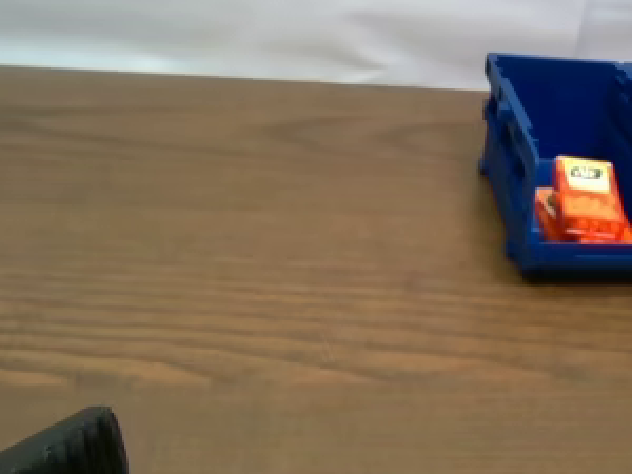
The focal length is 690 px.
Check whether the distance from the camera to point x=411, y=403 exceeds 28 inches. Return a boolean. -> False
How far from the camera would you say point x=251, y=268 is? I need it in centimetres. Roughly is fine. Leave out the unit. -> 40
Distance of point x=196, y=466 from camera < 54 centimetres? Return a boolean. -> True
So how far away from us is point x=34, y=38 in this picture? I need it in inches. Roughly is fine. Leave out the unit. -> 24
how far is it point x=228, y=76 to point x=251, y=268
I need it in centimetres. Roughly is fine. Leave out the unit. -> 27
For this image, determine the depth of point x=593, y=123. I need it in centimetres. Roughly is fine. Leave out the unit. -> 47
